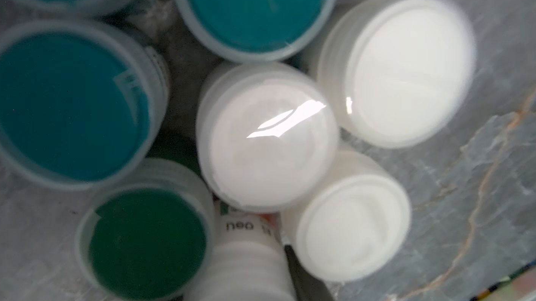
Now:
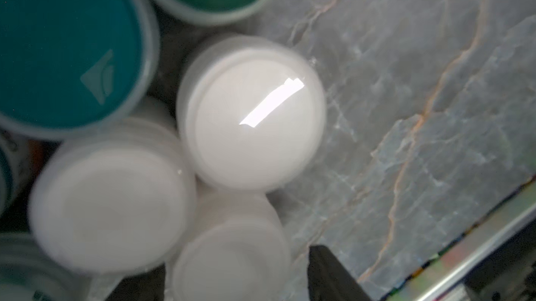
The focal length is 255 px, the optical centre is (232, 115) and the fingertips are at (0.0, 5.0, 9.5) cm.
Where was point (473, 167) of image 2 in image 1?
out of view
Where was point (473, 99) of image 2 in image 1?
out of view
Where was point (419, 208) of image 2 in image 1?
[502, 216]
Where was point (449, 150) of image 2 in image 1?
out of view
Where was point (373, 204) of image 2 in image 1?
[455, 203]
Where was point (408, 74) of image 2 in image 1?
[509, 67]
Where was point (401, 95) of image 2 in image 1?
[500, 89]
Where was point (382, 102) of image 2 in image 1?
[480, 94]
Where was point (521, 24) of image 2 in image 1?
out of view
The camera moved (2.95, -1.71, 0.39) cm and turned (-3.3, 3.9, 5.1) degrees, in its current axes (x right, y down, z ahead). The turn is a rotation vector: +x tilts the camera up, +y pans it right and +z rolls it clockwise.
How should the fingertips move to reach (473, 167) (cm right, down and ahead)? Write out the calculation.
In image 1: out of view, so can't triangulate
Estimated depth ~ 12.7 cm
Right of the camera ~ 12.1 cm
Down from the camera ~ 2.4 cm
Offset = (right, down, depth) - fingertips = (12.1, 2.4, 12.7) - (0.0, 5.0, 9.5) = (12.1, -2.6, 3.2) cm
Between the fingers? no
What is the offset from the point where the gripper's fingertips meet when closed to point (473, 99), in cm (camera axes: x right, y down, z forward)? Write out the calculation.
In image 1: out of view, so can't triangulate
Estimated depth ~ 11.2 cm
Right of the camera = (x - centre x) * depth / focal length = (473 - 232) * 11.2 / 255 = 10.6 cm
Down from the camera = (y - centre y) * depth / focal length = (99 - 115) * 11.2 / 255 = -0.7 cm
Offset = (right, down, depth) - fingertips = (10.6, -0.7, 11.2) - (0.0, 5.0, 9.5) = (10.6, -5.7, 1.7) cm
Between the fingers? no
